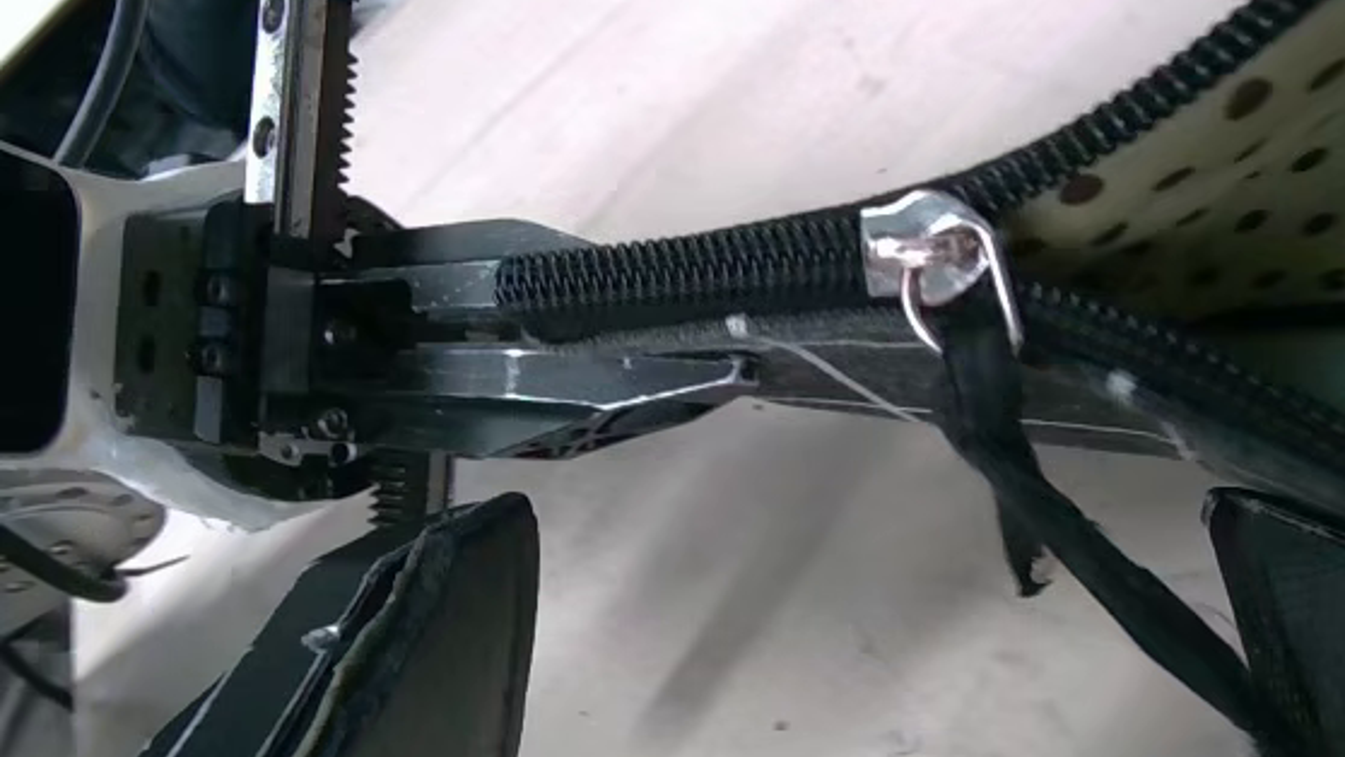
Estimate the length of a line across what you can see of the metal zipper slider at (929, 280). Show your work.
Real size ≈ 1.1 cm
Endpoints: (872, 295), (1005, 262)
Size in the image = √((1005 − 872)² + (295 − 262)²) = 137 px
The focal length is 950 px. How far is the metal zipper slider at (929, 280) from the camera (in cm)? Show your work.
Depth = focal length × real size ÷ size in the image = 950 × 1.1 ÷ 137 = 7.6 cm
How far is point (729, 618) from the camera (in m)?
0.187
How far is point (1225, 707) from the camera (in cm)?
8.6
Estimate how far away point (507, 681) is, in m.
0.089
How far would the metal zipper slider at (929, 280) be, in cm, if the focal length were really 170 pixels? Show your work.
Depth = focal length × real size ÷ size in the image = 170 × 1.1 ÷ 137 = 1.4 cm
